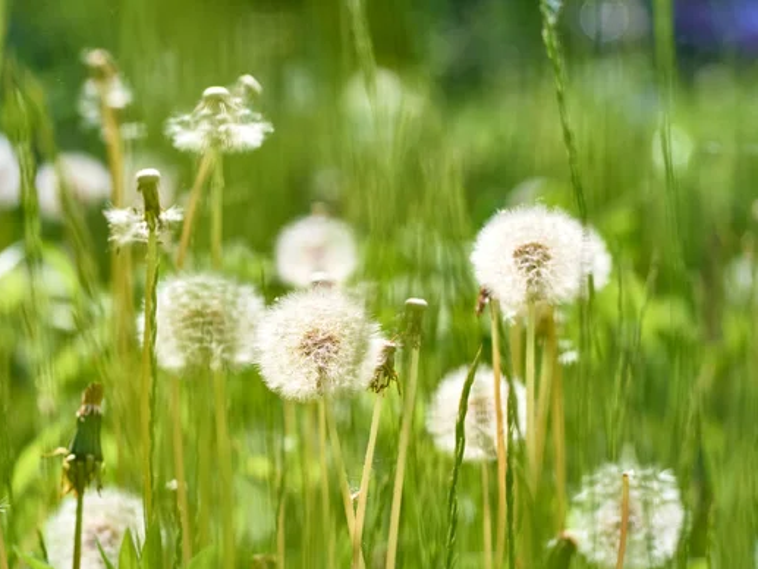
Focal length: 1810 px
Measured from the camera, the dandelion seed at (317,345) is sixty-six centimetres away.
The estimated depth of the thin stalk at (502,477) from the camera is sixty-seven centimetres.
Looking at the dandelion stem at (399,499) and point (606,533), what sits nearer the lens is the dandelion stem at (399,499).
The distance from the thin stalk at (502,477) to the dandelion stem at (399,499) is six centimetres.
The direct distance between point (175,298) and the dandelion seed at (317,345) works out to eight centimetres.
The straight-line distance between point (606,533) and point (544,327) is nine centimetres.
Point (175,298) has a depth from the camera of seventy-two centimetres.
